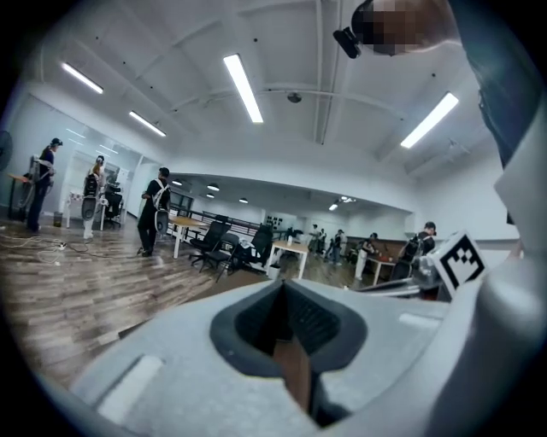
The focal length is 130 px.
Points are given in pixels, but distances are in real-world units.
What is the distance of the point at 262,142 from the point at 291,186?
1.52m

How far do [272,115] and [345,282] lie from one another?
4644 mm

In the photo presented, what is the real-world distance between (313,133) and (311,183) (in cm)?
133.2

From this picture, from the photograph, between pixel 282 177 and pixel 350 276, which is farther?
pixel 350 276

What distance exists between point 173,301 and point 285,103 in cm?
380.3

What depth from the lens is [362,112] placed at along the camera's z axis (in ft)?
5.84

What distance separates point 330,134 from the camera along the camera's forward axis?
2.54 meters

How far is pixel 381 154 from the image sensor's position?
244.2cm

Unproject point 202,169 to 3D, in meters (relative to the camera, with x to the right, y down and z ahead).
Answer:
(-2.326, -1.460, 3.485)

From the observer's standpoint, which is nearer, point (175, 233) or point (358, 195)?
point (358, 195)

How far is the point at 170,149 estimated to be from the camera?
12.062 ft

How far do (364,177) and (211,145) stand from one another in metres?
4.50

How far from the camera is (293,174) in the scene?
9.748 feet

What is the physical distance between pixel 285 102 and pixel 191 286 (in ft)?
12.24

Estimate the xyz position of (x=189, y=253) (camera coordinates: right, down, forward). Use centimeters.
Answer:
(-218.0, 88.9, 270.7)

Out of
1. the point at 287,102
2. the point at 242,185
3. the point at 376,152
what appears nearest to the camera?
the point at 287,102

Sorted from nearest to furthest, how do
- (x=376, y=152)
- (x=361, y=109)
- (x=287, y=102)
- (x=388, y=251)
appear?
(x=361, y=109) < (x=287, y=102) < (x=376, y=152) < (x=388, y=251)

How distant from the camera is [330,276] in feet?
11.20

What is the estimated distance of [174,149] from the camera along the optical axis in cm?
382.5

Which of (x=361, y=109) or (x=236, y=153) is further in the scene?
(x=236, y=153)

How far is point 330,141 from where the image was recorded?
278.1 centimetres

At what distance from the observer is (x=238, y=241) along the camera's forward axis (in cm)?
233.3

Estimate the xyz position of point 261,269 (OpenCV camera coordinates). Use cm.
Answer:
(-40.5, 121.3, 281.7)
